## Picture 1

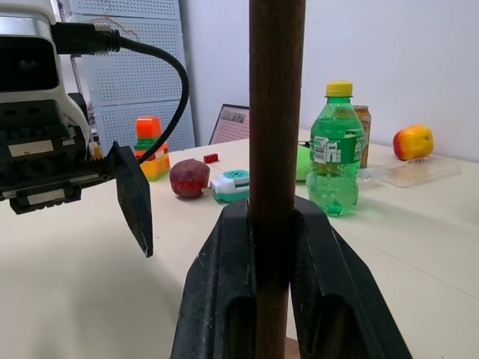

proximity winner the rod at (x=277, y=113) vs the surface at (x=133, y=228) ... rod at (x=277, y=113)
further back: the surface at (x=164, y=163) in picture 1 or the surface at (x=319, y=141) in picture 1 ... surface at (x=164, y=163) in picture 1
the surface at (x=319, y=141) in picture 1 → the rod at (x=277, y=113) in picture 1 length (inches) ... 12.5
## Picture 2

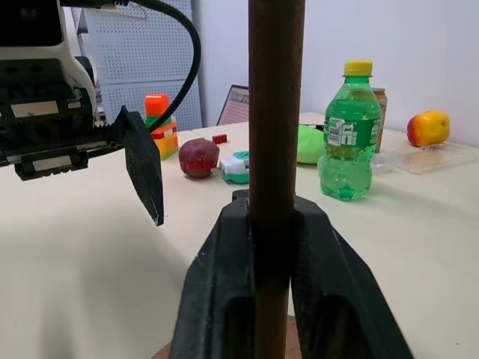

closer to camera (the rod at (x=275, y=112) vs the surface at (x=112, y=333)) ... rod at (x=275, y=112)
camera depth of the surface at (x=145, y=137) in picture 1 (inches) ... 22.0
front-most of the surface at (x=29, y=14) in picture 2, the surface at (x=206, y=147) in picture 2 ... surface at (x=29, y=14) in picture 2
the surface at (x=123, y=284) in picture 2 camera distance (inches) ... 9.2
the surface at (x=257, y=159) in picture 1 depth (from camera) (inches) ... 2.9
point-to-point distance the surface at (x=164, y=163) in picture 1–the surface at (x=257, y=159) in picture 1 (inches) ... 21.3
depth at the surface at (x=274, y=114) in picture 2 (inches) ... 2.8
